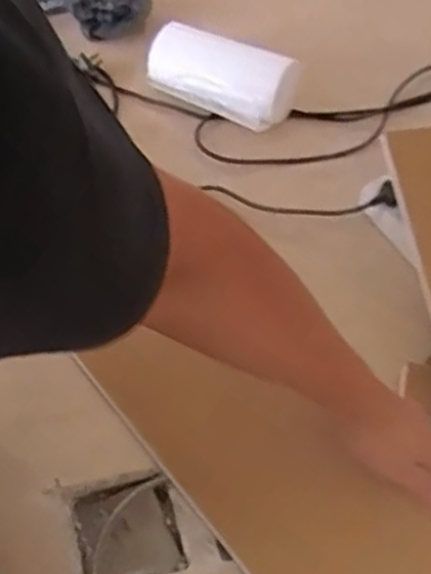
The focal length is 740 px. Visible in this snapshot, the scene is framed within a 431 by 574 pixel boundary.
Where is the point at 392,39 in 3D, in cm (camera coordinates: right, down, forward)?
(31.2, -43.6, 137.5)

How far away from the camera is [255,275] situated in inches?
18.54

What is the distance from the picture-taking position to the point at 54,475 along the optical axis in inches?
28.45

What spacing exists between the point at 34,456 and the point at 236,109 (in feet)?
1.705

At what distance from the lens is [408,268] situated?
34.44 inches

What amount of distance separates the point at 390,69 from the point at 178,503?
3.171 ft

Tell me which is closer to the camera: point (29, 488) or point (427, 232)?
point (29, 488)

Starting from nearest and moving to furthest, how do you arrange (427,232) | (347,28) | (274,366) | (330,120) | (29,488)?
(274,366)
(29,488)
(427,232)
(330,120)
(347,28)

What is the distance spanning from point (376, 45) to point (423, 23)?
0.363 ft

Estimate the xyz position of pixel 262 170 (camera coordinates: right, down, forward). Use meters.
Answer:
(0.063, -0.157, 1.033)

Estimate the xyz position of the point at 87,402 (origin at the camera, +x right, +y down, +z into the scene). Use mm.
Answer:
(-134, 121, 763)

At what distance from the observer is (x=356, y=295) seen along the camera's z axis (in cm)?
90.1

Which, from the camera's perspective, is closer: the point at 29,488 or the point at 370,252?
the point at 29,488

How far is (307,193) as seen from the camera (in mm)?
1018

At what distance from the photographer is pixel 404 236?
88.3cm

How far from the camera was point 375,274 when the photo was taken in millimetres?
895

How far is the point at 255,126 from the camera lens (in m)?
0.990

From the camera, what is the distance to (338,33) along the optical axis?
146.3 centimetres

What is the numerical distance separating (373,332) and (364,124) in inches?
12.70

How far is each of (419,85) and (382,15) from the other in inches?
12.65

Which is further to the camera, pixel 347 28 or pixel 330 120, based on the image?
pixel 347 28

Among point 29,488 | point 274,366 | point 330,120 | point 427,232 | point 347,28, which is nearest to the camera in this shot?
point 274,366

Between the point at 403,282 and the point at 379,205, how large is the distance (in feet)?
0.326
